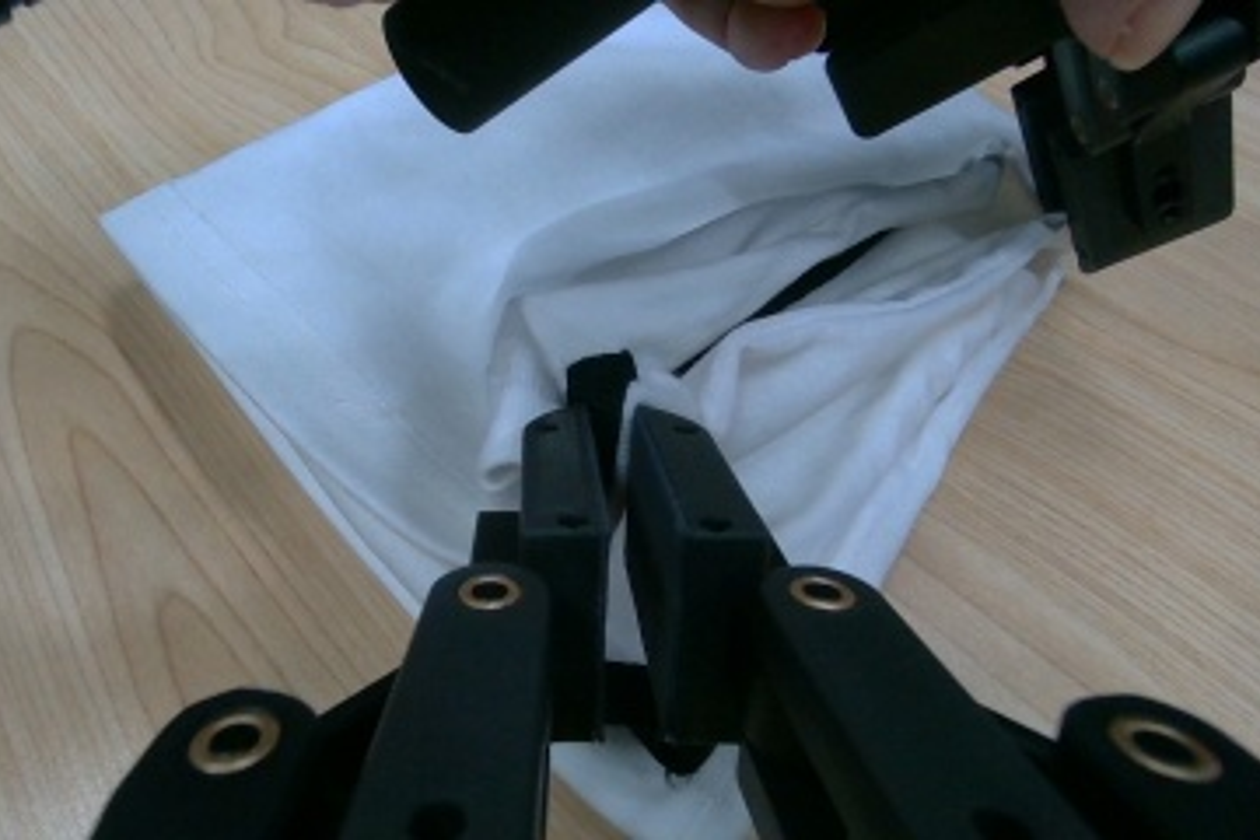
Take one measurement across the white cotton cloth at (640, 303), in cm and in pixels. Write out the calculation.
Physical size ≈ 21.0 cm
Edge pixels: (182, 328), (1056, 281)
Size in pixels = √((1056 − 182)² + (328 − 281)²) = 875 px
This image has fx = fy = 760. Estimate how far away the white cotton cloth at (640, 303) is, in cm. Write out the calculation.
Distance from the camera = focal length × physical size ÷ size in pixels = 760 × 21.0 ÷ 875 = 18.2 cm
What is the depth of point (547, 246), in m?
0.186
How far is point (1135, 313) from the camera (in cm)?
18.6
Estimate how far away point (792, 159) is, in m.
0.203
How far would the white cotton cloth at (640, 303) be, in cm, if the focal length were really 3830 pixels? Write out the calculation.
Distance from the camera = focal length × physical size ÷ size in pixels = 3830 × 21.0 ÷ 875 = 91.9 cm
